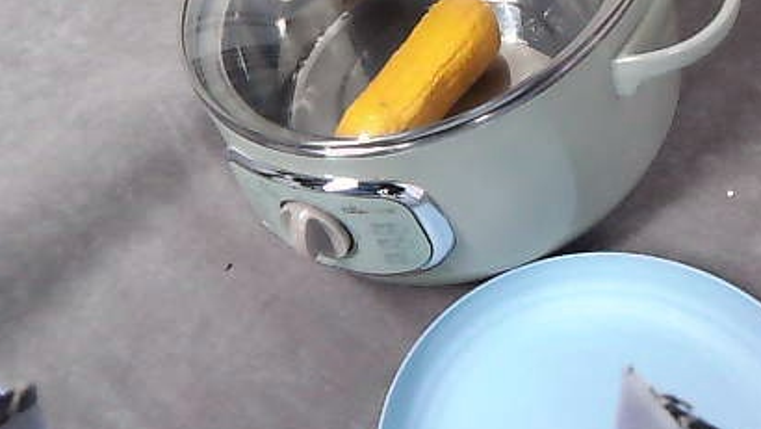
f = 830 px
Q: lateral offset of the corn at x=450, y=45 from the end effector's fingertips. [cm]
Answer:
right: 5.9
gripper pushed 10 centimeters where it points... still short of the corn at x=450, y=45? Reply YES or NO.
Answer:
YES.
